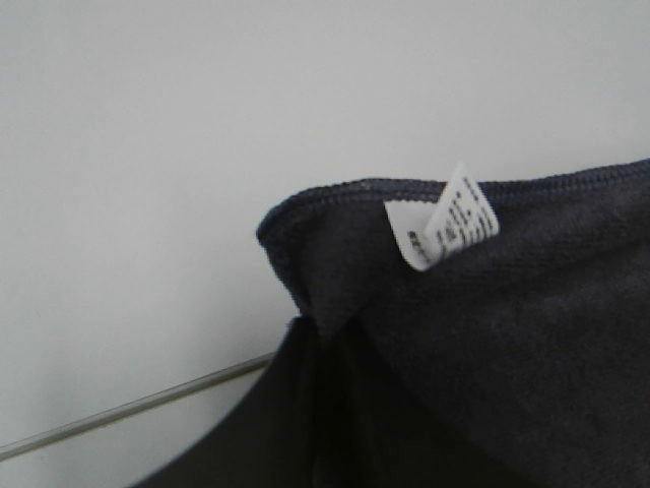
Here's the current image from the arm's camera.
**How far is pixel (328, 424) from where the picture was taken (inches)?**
4.4 inches

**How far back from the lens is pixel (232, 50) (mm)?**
308 millimetres

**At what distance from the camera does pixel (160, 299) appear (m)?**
0.199 metres

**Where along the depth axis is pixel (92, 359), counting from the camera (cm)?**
18.4 centimetres

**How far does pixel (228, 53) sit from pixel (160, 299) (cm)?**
17.1 centimetres

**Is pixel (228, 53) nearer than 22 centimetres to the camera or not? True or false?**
false

